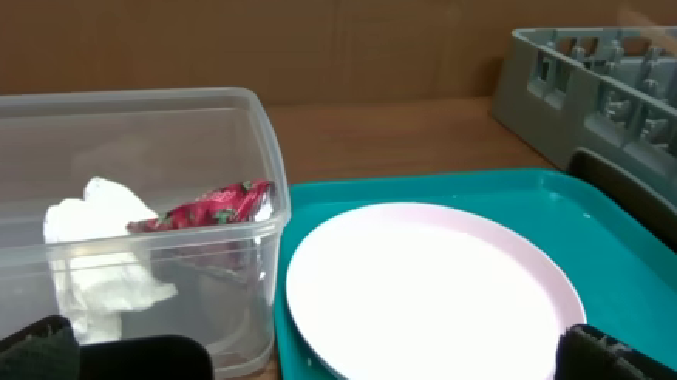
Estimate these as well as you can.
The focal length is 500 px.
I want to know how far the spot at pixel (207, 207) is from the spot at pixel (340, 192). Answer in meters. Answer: 0.182m
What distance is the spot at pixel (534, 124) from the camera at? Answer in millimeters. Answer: 551mm
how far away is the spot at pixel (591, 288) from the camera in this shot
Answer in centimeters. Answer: 36.7cm
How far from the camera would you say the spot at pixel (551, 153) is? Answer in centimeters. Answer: 53.1cm
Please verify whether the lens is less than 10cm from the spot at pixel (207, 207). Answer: no
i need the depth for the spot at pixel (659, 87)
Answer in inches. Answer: 24.0in
